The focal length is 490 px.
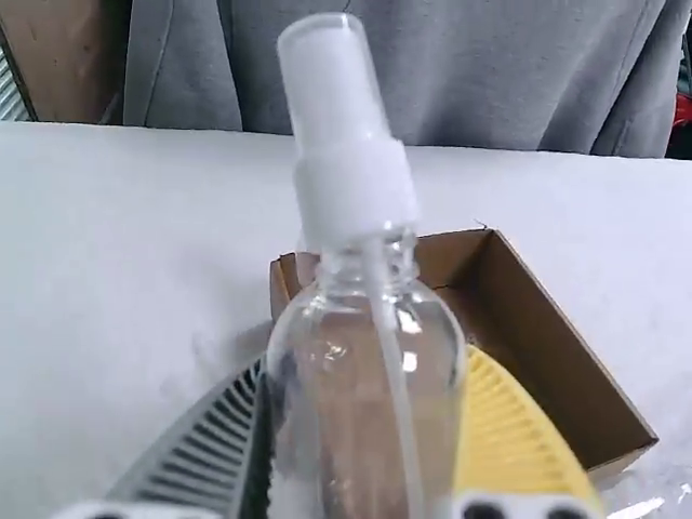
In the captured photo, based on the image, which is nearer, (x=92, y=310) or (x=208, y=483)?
(x=208, y=483)

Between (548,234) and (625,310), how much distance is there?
0.08m

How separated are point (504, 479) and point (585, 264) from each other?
1.108 feet

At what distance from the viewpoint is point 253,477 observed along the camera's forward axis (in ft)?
0.27

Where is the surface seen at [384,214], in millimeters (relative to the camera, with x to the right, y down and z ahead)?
(8, -6, 77)

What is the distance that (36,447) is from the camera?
0.25 m

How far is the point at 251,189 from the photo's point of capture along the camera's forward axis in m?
0.39

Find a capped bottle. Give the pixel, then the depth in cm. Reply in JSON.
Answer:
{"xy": [362, 346], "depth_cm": 8.4}

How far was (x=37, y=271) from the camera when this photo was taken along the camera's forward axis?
311mm

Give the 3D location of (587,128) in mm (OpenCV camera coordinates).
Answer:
(259, -131, 508)

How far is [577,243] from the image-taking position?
1.269ft

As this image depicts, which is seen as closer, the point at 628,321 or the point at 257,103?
the point at 628,321

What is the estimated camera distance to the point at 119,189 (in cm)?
36.7

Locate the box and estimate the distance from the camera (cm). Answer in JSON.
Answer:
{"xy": [546, 330], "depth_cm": 28.1}

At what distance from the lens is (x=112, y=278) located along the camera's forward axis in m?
0.32

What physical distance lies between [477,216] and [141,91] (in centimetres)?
32.9

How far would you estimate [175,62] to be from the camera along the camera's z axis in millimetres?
441

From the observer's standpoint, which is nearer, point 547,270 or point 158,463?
point 158,463

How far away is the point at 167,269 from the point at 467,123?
321 mm
